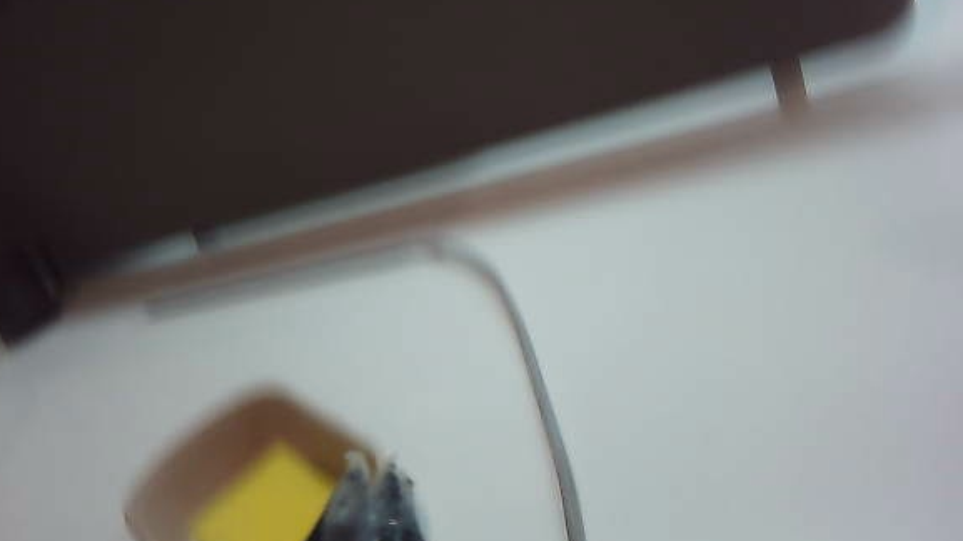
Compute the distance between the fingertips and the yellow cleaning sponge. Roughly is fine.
358 millimeters
